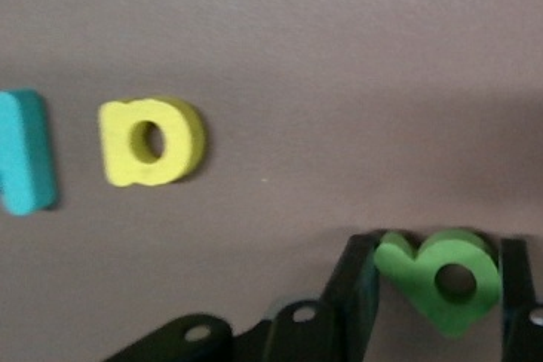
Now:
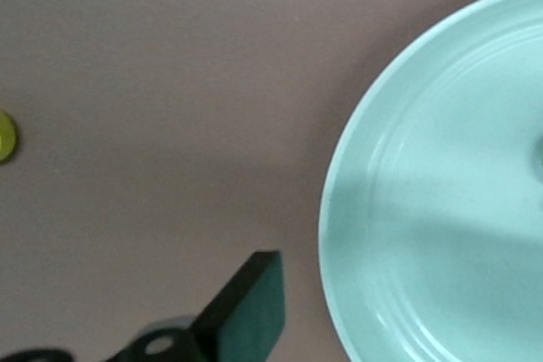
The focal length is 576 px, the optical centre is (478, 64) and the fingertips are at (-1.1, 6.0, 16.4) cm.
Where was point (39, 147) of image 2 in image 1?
[239, 148]
